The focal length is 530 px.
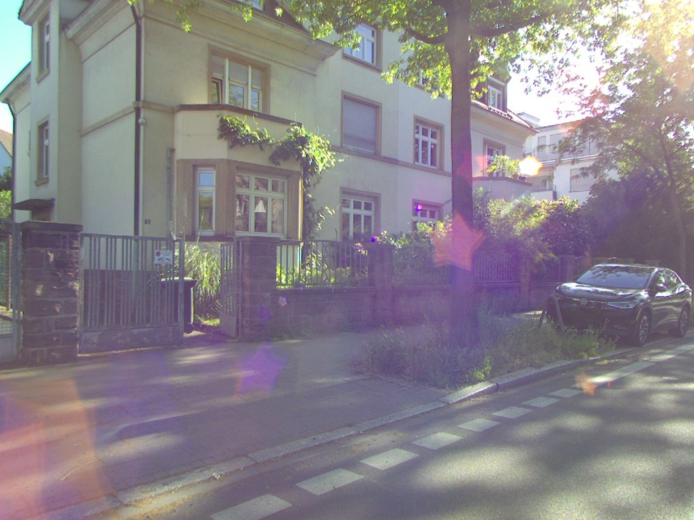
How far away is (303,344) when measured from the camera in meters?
8.90

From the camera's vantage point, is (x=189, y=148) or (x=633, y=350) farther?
(x=189, y=148)

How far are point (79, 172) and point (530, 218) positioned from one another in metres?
16.6

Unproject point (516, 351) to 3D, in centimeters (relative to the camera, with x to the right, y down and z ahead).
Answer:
(260, 136, 830)

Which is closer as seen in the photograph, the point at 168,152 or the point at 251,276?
the point at 251,276

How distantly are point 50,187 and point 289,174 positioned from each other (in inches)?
296

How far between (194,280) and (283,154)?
519 centimetres

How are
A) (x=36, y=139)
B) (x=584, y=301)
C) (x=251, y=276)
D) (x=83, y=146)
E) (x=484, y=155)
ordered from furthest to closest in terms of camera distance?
(x=484, y=155) > (x=36, y=139) > (x=83, y=146) > (x=584, y=301) > (x=251, y=276)

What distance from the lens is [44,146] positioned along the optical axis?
1691 cm

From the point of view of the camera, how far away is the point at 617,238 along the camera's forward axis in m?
27.1

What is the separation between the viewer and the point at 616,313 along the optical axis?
10769mm

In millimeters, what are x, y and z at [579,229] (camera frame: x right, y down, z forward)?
(10280, -1277, 24056)

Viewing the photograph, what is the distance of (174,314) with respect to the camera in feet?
27.1

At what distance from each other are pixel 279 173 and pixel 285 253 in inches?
84.8

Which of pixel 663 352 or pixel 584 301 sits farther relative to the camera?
pixel 584 301

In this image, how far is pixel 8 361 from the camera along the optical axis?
668cm

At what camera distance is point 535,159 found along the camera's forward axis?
4256cm

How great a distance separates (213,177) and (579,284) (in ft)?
29.2

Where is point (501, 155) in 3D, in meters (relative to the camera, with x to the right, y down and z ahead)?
(6.67, -4.37, 23.35)

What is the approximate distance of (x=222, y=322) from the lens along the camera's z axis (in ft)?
33.4

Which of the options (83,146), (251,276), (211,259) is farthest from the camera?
(83,146)

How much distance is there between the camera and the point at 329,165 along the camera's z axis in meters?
17.5

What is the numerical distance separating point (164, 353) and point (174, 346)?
49cm
